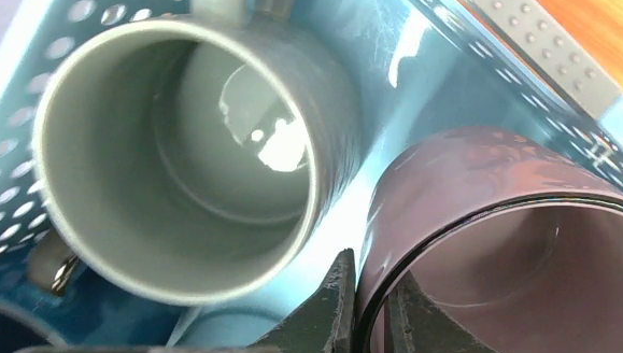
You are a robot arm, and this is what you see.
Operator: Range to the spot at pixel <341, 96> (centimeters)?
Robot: roughly 18.3 cm
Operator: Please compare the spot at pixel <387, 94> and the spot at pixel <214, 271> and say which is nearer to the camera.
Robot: the spot at pixel <214, 271>
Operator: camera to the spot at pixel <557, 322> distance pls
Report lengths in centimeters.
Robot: roughly 14.8 cm
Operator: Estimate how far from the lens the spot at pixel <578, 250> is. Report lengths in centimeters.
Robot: roughly 15.1 cm
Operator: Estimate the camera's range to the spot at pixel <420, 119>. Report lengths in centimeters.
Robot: roughly 21.0 cm
